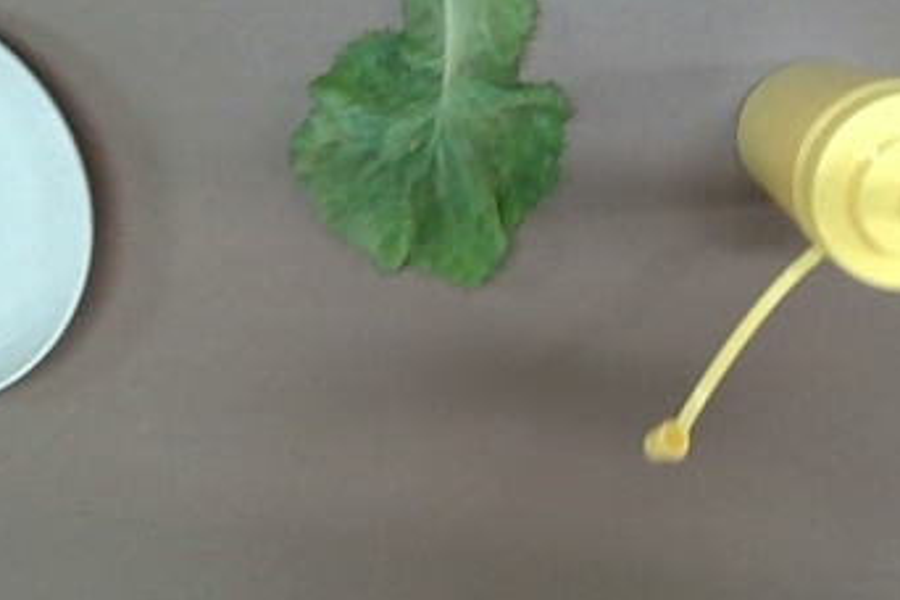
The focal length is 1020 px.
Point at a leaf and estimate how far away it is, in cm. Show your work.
Position in the image: (422, 148)
Endpoints: (359, 39), (557, 168)
Size in the image = √((557 - 359)² + (168 - 39)²) = 236 px
Actual size ≈ 10.8 cm
Depth = focal length · actual size / size in the image = 1020 · 10.8 / 236 = 46.7 cm
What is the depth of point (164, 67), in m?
0.470
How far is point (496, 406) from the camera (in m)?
0.504
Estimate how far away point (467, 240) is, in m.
0.469
